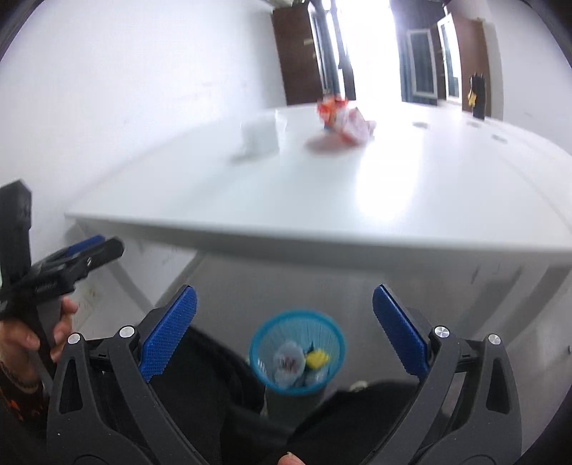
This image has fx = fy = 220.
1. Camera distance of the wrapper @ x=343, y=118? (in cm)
The camera is 29.6cm from the wrapper @ x=343, y=118.
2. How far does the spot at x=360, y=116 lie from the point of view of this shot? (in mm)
338mm or so.
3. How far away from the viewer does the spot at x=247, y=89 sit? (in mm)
It's 1539mm away.
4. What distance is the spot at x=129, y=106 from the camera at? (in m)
Around 0.690m.
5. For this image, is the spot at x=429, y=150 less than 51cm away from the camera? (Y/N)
Y
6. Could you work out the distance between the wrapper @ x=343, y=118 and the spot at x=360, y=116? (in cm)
Straight line: 7.0cm.
